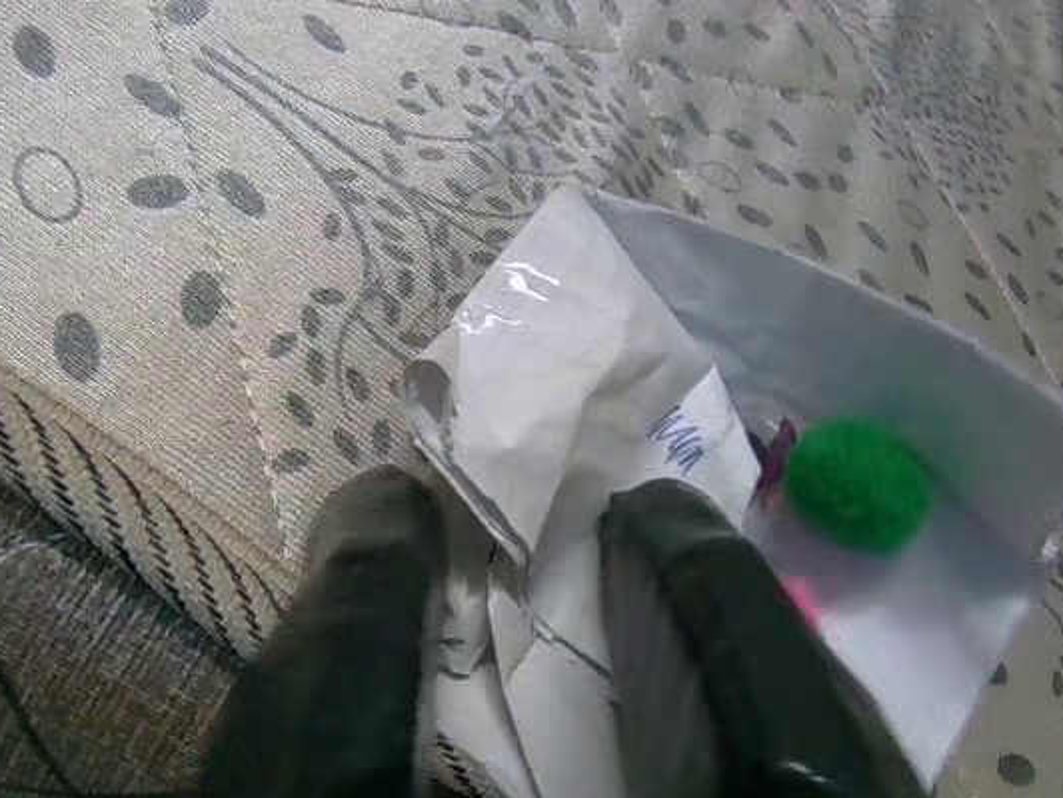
Find the true width of the fuzzy green pom-pom at 858,485. I need it in centimeters.
1.9 centimeters
